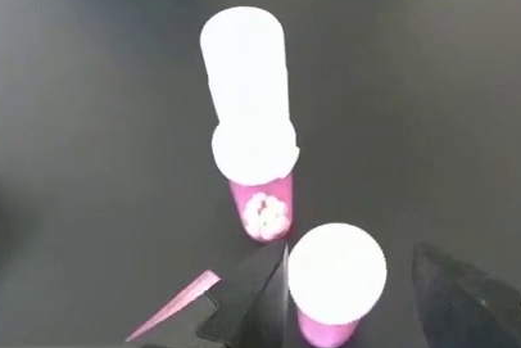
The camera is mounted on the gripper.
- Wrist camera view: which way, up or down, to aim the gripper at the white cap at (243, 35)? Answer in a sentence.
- Shift up, then it points at the white cap at (243, 35).
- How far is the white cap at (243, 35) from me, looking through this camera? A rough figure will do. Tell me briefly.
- 15 centimeters, roughly.
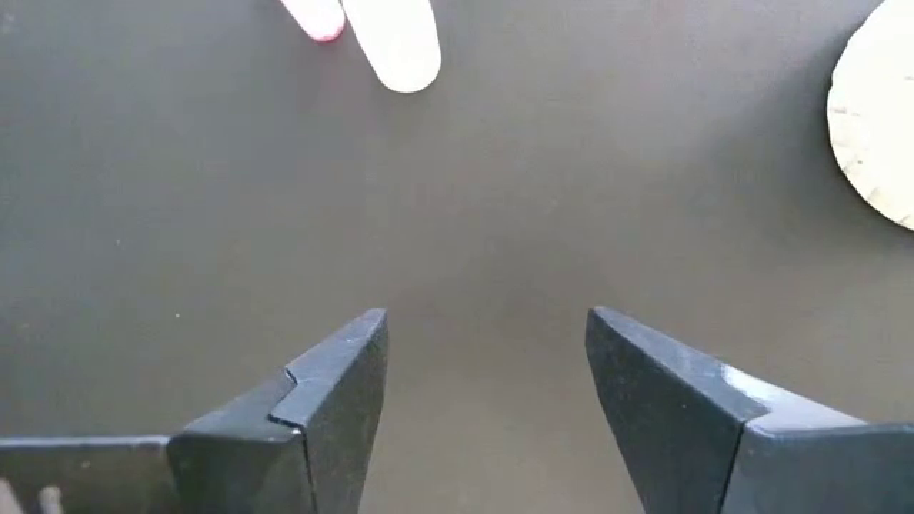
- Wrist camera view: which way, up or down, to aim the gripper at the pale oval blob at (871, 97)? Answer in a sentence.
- Shift up, then it points at the pale oval blob at (871, 97).
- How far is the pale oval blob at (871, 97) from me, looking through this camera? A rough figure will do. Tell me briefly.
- 20 centimeters, roughly.
